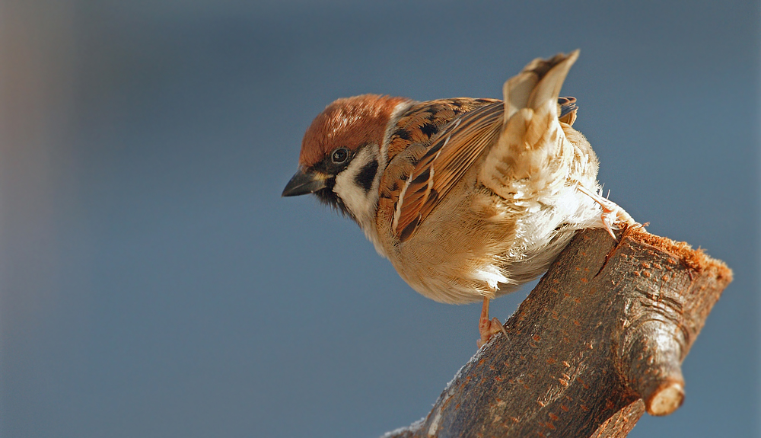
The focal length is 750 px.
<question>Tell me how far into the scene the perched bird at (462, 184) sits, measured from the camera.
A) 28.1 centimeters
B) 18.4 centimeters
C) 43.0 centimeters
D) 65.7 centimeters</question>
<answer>B)</answer>
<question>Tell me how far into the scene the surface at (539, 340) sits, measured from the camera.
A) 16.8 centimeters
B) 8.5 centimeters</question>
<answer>A)</answer>
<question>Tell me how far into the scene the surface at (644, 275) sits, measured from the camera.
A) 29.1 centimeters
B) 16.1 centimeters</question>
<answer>B)</answer>
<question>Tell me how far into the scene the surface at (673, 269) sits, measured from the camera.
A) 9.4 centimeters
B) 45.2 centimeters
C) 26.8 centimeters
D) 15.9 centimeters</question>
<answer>D)</answer>
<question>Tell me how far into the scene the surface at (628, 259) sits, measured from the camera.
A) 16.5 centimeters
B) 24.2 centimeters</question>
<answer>A)</answer>
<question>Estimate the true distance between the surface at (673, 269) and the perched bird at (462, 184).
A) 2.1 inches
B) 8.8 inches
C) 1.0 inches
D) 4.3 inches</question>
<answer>A)</answer>
